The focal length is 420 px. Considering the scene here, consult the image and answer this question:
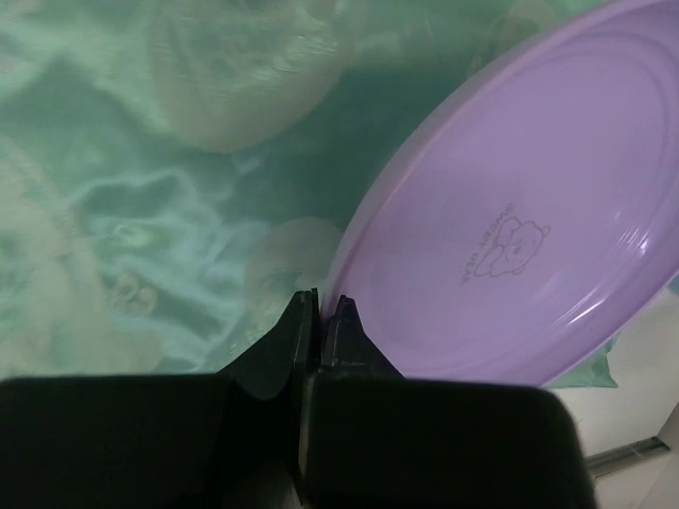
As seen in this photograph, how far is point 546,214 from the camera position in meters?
0.170

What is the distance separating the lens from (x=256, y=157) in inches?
7.99

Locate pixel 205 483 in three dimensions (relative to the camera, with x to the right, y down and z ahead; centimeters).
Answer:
(-1.3, 2.2, 4.0)

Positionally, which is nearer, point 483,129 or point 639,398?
point 483,129

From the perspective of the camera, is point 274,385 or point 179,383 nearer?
point 179,383

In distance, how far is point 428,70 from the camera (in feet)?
0.708

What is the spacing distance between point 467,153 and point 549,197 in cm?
5.3

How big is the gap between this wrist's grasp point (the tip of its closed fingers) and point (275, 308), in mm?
99

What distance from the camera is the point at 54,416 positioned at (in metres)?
0.032

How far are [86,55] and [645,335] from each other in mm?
553

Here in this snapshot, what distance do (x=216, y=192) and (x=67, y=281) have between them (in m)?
0.082

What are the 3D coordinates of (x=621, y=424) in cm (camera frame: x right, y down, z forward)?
(37.0, 21.9, 54.2)

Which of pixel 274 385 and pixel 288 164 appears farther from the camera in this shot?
pixel 288 164

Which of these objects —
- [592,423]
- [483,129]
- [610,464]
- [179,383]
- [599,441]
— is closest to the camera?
[179,383]

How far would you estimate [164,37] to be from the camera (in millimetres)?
167

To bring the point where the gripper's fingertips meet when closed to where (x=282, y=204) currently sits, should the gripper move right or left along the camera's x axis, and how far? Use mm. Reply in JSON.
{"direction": "left", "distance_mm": 24}

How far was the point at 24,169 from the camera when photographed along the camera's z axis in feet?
0.555

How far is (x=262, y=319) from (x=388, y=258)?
118 millimetres

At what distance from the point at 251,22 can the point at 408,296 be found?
13.3cm

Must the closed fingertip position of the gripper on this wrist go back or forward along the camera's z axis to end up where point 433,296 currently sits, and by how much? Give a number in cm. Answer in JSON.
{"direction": "forward", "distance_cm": 2.3}

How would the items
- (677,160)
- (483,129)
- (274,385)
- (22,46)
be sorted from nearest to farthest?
1. (274,385)
2. (483,129)
3. (22,46)
4. (677,160)

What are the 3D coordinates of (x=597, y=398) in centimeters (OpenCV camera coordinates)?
(30.1, 16.3, 48.1)

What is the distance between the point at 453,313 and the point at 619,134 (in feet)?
0.311

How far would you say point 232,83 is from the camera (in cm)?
18.4

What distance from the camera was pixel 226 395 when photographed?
41mm

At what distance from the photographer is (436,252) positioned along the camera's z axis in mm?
158

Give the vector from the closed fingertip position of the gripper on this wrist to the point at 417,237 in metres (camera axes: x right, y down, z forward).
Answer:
(0.034, -0.024, -0.001)
